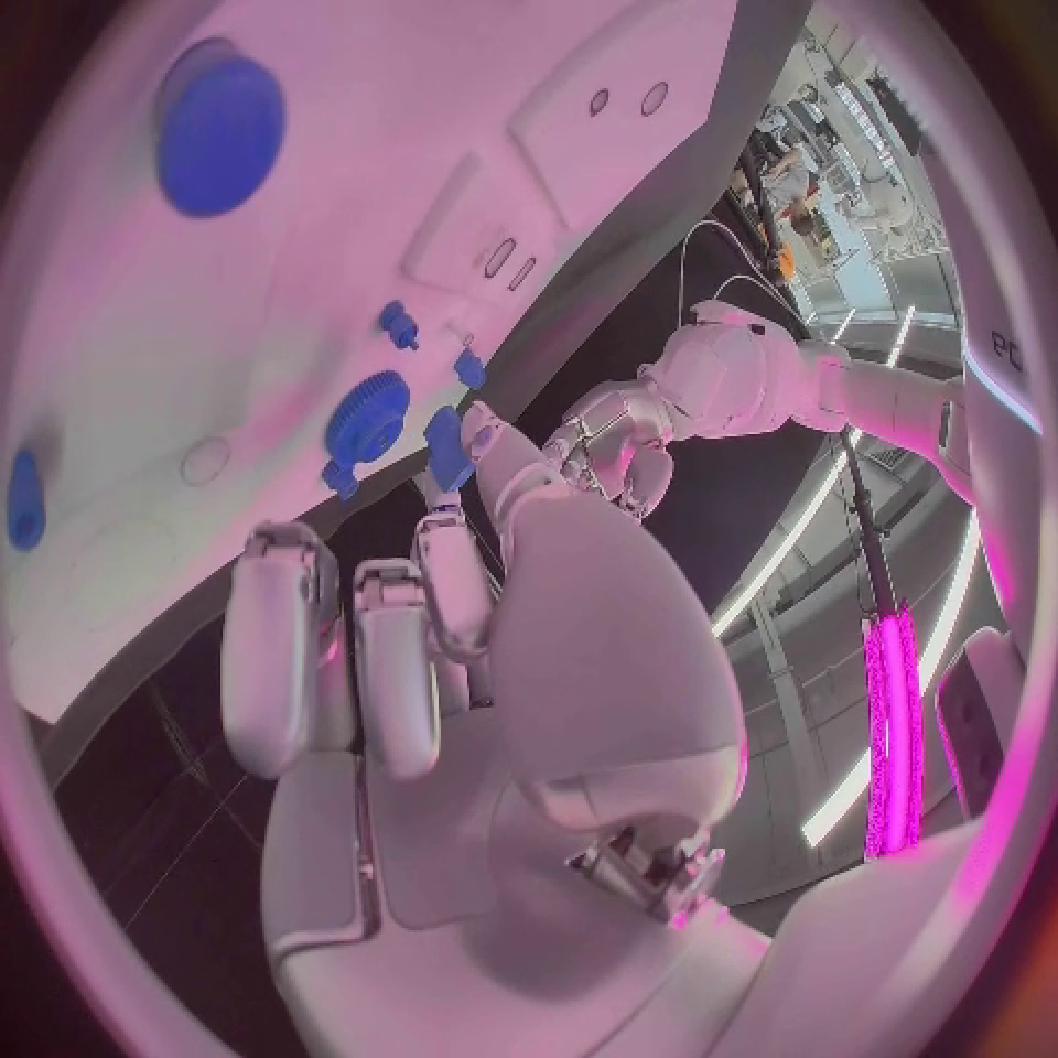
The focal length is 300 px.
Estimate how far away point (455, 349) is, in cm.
20.7
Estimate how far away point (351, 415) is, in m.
0.15
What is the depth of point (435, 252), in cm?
10.6
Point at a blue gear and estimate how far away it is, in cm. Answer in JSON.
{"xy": [364, 417], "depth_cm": 15.3}
